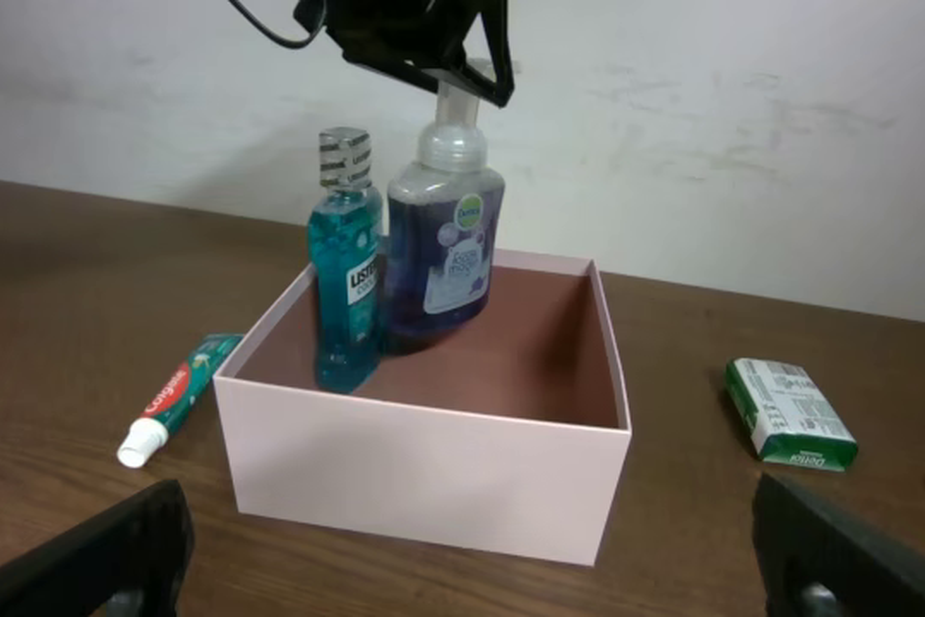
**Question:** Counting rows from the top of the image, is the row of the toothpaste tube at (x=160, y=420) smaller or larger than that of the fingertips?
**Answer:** smaller

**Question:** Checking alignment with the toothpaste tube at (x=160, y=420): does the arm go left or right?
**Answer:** left

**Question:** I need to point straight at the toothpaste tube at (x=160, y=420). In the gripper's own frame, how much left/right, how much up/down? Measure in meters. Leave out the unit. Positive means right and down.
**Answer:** [-0.181, 0.131]

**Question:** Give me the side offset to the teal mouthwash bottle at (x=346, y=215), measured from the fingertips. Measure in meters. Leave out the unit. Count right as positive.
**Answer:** -0.068

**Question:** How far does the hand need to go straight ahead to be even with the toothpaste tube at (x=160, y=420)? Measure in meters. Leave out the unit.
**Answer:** 0.203

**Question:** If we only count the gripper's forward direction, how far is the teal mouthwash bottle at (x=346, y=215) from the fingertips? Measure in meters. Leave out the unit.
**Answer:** 0.254

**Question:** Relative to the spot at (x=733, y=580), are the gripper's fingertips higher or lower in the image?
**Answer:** higher

